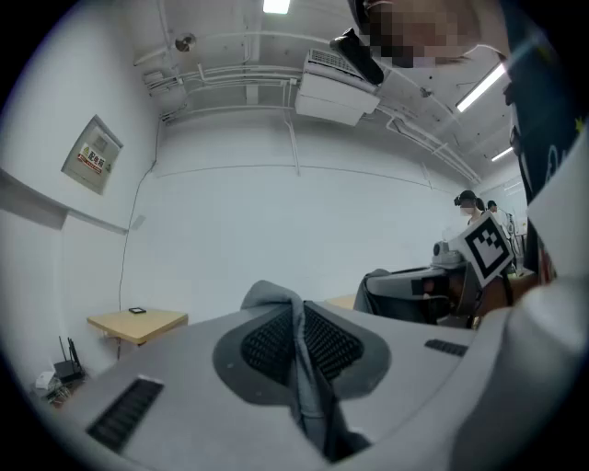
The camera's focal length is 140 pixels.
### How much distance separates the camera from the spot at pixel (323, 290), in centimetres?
120.5 centimetres

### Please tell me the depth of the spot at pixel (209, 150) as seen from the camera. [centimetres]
129.6 centimetres

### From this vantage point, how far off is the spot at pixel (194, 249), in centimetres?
108.1 centimetres

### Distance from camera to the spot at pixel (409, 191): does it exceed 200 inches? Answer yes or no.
no

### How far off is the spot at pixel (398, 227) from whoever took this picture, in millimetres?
1525 millimetres

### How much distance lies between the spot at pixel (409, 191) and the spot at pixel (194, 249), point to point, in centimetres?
285.7 centimetres

